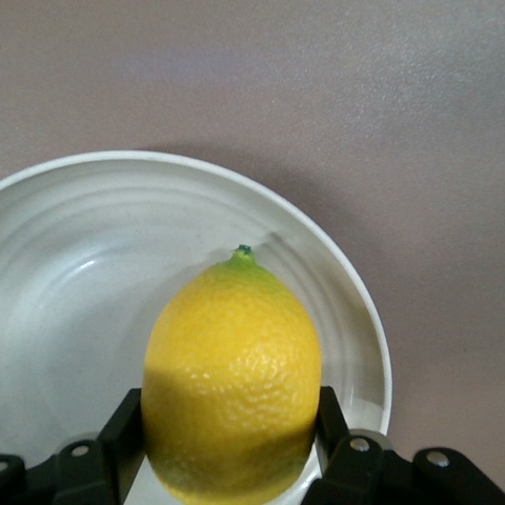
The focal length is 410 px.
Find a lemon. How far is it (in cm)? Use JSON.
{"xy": [233, 360], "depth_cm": 12.0}
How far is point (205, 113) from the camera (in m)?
0.163
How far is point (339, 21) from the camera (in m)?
0.156
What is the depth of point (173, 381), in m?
0.122
